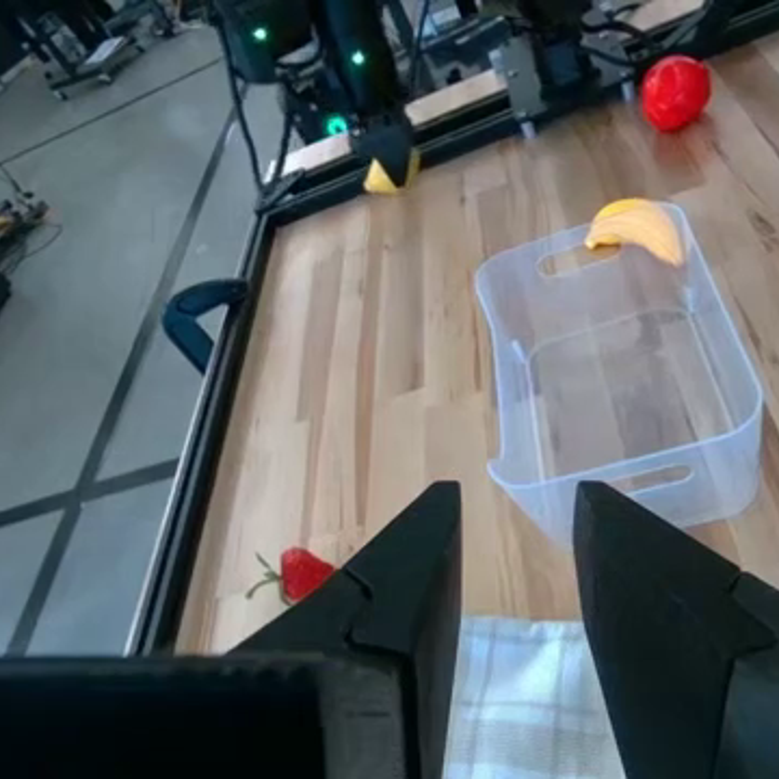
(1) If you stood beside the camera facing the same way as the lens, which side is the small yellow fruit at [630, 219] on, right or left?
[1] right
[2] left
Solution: [1]
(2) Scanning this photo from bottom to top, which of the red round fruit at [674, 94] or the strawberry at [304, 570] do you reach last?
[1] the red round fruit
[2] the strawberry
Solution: [1]
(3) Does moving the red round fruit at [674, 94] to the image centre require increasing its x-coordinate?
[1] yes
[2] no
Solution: [2]
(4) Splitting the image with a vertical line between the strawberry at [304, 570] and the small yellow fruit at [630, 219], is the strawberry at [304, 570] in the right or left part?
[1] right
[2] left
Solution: [2]
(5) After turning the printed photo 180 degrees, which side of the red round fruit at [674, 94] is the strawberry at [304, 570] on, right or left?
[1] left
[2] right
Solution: [2]
